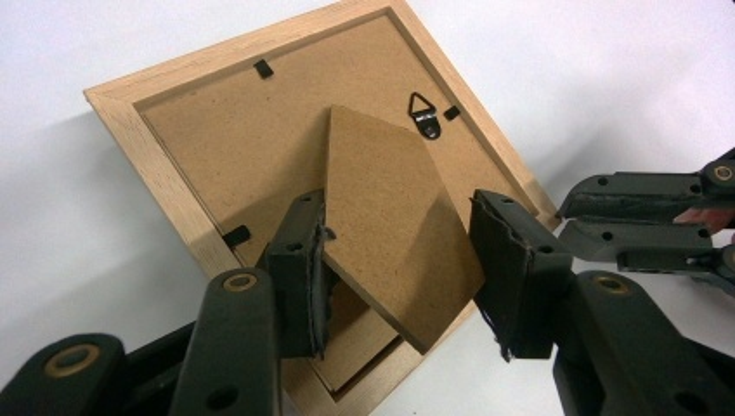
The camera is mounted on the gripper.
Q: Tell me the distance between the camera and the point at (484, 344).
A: ~16 cm.
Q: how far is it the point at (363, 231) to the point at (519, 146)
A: ~15 cm.
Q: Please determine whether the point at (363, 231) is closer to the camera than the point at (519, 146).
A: Yes.
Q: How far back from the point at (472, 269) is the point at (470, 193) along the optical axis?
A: ~6 cm.
